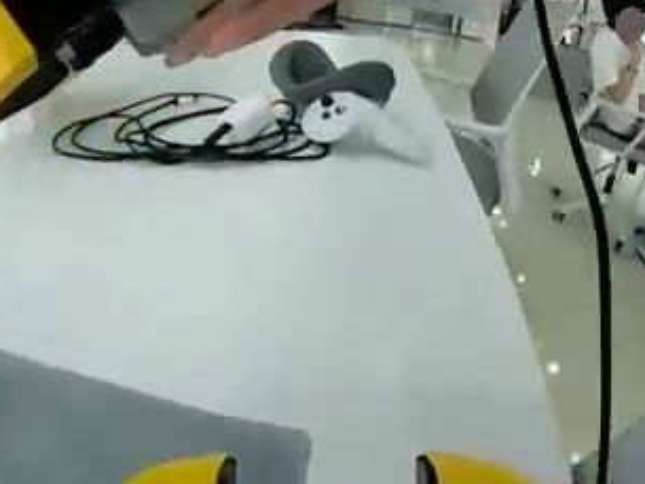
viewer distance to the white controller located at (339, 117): 44.2 centimetres
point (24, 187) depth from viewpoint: 35.3 centimetres
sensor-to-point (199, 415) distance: 18.1 centimetres
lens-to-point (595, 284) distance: 172.3 centimetres
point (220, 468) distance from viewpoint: 10.0 centimetres
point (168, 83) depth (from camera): 68.7 centimetres
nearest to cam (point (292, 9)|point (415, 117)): point (292, 9)
